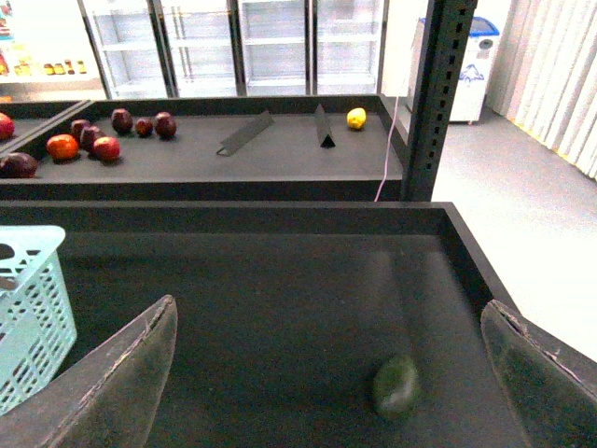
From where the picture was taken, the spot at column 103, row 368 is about 71 mm away.
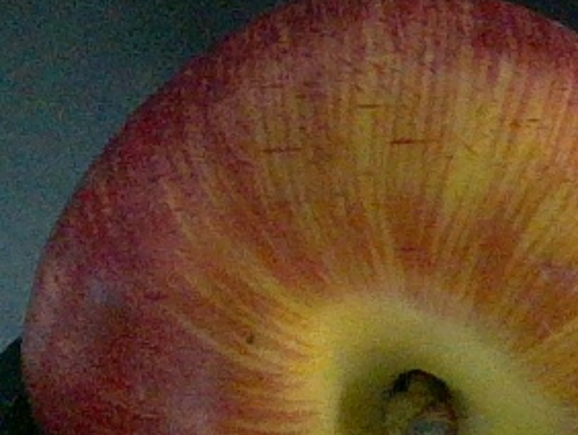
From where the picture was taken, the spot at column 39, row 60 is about 189 mm away.
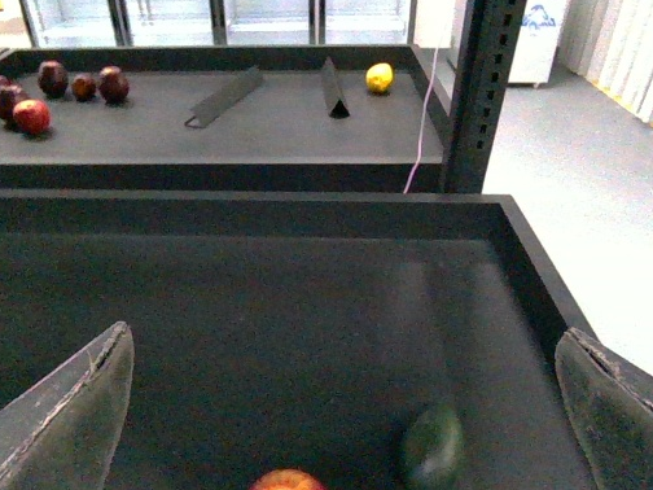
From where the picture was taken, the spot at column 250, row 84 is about 1333 mm away.
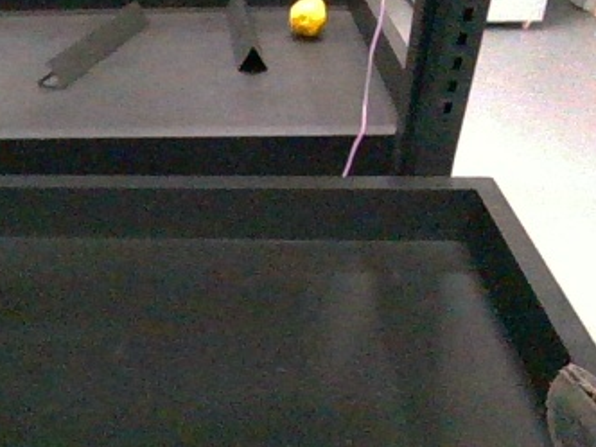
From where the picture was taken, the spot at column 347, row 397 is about 629 mm away.
